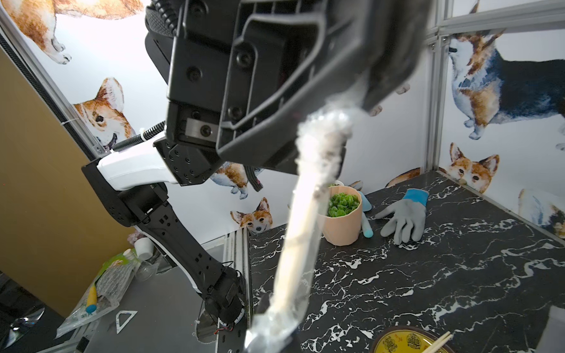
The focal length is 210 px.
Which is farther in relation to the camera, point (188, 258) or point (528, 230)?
point (528, 230)

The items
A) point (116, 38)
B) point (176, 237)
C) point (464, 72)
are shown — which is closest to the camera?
point (176, 237)

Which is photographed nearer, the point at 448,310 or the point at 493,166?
the point at 448,310

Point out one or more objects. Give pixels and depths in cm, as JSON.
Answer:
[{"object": "grey glove", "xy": [404, 218], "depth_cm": 62.4}]

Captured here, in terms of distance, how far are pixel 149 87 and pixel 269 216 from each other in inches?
21.28

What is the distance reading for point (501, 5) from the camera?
497 millimetres

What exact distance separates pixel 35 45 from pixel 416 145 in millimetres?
1110

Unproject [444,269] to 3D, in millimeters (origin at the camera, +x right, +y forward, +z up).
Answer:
(373, 505, -202)

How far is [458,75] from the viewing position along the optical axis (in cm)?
63.8

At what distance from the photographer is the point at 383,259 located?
0.565 meters

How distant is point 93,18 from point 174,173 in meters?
0.526

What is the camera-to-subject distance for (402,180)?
855mm

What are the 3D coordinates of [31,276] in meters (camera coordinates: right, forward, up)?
(-1.095, 0.872, -0.405)

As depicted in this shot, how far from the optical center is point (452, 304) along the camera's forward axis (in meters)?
0.445

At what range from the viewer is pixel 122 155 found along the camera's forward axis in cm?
27.7

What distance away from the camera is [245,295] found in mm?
587

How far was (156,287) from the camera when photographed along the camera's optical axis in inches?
27.79

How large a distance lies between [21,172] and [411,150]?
136.0cm
